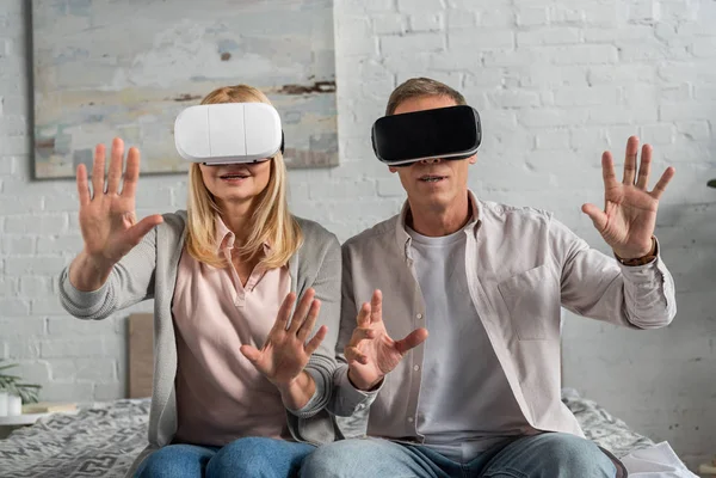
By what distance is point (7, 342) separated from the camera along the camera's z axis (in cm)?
355

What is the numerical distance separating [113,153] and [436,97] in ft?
2.32

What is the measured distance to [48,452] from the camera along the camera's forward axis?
2.43 m

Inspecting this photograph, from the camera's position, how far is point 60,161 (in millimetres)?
3559

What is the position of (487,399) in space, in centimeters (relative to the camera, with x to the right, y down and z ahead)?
(26, 32, 174)

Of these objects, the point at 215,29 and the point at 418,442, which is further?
the point at 215,29

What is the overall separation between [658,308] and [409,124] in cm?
59

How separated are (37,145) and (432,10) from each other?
1.68 meters

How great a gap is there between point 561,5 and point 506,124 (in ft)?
1.68

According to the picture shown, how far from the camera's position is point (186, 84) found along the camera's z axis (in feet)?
11.5

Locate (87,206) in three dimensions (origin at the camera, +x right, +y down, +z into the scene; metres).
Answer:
(-0.46, -0.06, 1.49)

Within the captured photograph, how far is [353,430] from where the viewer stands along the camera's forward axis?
2566 millimetres

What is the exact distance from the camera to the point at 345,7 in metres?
3.50

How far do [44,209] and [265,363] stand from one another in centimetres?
233

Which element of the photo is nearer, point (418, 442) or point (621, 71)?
point (418, 442)

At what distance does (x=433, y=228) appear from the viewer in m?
1.88

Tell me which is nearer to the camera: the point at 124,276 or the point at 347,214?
the point at 124,276

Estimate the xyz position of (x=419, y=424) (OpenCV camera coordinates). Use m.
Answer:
(0.12, 0.37, 1.75)

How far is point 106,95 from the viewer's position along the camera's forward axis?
3.53 metres

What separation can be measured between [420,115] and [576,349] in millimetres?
1958

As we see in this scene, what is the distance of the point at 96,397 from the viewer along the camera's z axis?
139 inches
